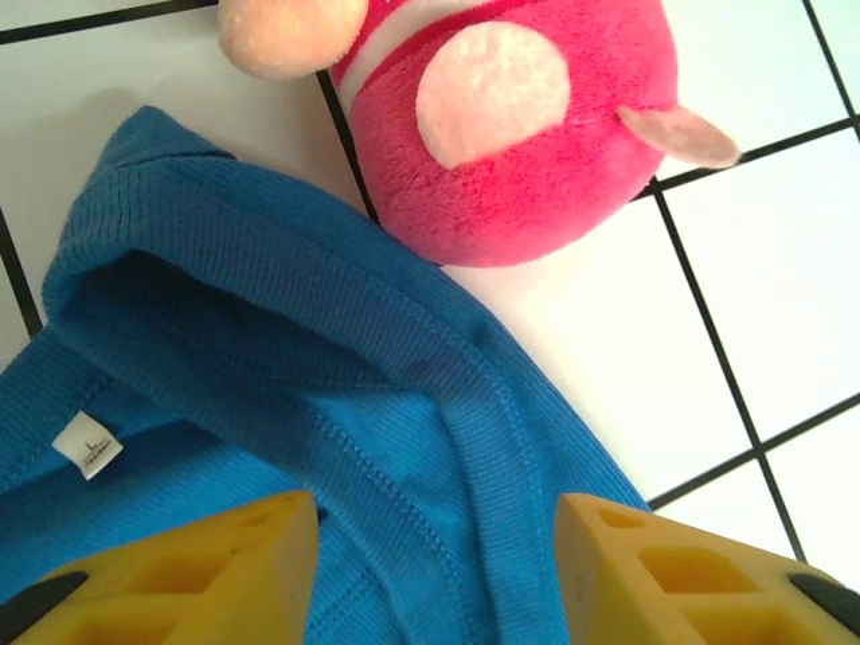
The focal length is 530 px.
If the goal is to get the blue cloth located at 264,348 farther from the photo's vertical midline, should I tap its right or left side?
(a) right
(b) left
(a) right
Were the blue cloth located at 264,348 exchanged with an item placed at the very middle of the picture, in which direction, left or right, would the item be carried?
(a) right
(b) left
(b) left
